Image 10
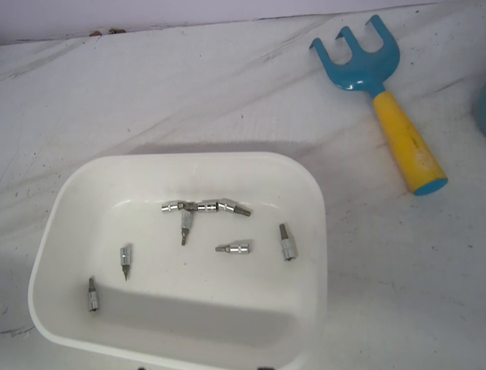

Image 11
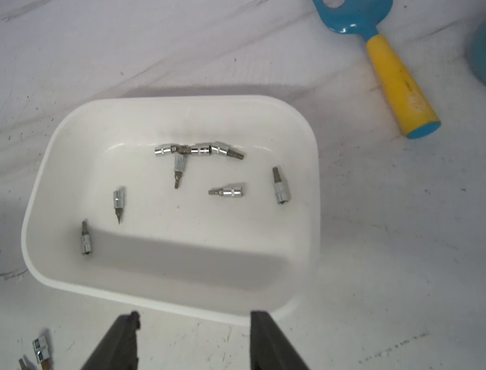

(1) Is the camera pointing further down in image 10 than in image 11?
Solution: no
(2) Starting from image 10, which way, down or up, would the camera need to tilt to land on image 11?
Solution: down
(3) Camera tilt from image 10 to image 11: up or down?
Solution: down
